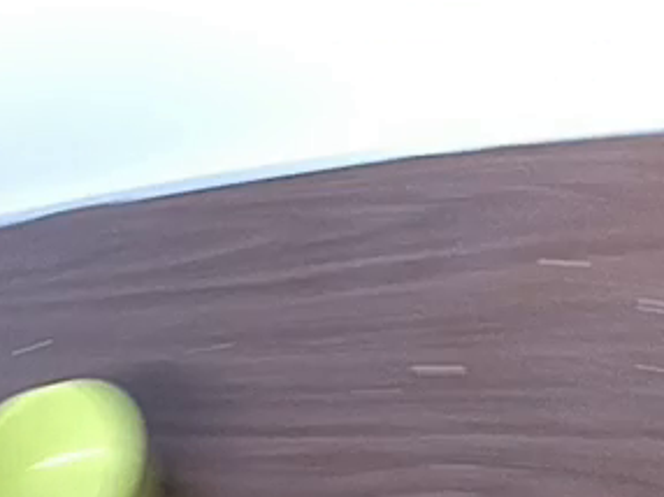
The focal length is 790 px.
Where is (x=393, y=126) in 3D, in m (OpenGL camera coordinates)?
(0.041, 0.080, -0.516)

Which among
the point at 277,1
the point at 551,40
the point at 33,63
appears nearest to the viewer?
the point at 551,40

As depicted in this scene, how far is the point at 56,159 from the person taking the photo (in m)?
0.622

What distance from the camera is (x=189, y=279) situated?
1.593 feet

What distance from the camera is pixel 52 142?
0.608 m

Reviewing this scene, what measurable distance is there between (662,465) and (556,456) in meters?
0.047

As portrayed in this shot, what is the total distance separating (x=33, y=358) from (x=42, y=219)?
154 mm

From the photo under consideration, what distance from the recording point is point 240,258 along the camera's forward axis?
48.4 cm

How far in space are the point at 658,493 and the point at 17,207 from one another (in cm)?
58.8

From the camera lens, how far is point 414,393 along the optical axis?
37.0 cm

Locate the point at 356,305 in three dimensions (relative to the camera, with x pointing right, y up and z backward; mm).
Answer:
(13, -31, -424)

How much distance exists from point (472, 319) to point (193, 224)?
0.218m

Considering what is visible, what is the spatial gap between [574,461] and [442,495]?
6.0 cm

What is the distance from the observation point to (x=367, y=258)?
0.445 metres

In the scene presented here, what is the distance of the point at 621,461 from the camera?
309 mm

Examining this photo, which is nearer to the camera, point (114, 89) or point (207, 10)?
point (207, 10)

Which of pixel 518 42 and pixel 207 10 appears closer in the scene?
pixel 518 42

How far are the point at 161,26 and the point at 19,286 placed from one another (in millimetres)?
217

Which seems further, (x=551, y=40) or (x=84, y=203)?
(x=84, y=203)

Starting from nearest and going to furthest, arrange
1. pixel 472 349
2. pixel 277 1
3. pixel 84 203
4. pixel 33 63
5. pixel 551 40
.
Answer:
pixel 472 349 → pixel 551 40 → pixel 277 1 → pixel 33 63 → pixel 84 203

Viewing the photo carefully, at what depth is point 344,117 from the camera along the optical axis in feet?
1.707

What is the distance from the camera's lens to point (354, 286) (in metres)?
0.433

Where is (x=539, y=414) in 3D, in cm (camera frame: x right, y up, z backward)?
(9.3, -7.2, -33.9)
